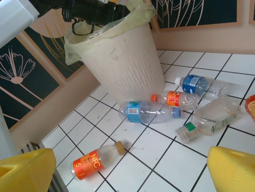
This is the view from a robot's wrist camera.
For alignment with the orange bottle @ column 251, row 108, is a rightward move of the end effector required?
Yes.
